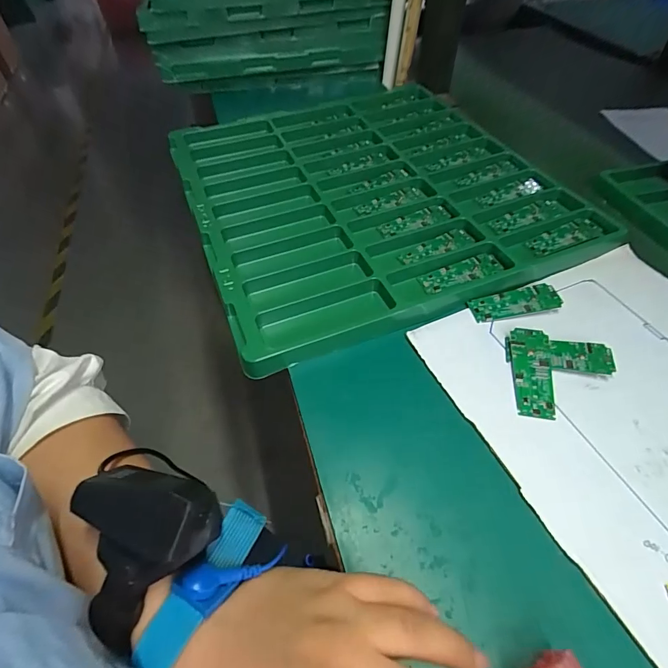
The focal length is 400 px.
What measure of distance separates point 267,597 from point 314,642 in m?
0.030

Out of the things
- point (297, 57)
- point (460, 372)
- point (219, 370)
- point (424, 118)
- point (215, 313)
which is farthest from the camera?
point (215, 313)

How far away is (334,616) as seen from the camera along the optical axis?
18.6 cm

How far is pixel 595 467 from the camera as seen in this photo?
0.256 metres

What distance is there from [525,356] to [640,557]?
13.6cm

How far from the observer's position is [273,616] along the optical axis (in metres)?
0.183

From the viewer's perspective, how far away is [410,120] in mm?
532

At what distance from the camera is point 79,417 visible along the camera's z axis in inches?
10.26

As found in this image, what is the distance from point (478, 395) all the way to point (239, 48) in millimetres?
608

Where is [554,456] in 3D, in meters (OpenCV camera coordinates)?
(0.143, 0.079, 0.260)

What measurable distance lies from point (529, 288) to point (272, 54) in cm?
53.1

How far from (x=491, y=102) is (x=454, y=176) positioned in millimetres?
247

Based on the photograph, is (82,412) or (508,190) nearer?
(82,412)

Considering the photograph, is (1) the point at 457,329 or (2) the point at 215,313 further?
(2) the point at 215,313

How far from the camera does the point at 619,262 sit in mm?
370

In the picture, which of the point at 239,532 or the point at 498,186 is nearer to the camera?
the point at 239,532

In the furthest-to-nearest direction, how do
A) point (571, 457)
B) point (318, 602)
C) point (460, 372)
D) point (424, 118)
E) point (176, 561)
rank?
point (424, 118) > point (460, 372) > point (571, 457) > point (318, 602) > point (176, 561)

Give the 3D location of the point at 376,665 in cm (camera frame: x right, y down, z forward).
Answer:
(1.8, 14.1, 17.1)

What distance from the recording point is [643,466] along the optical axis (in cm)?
25.5

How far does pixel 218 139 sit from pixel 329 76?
244mm

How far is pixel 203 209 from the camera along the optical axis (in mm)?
421

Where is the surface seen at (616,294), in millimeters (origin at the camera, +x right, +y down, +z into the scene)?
(243, -34, 347)

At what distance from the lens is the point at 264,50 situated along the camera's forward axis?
60.3 cm
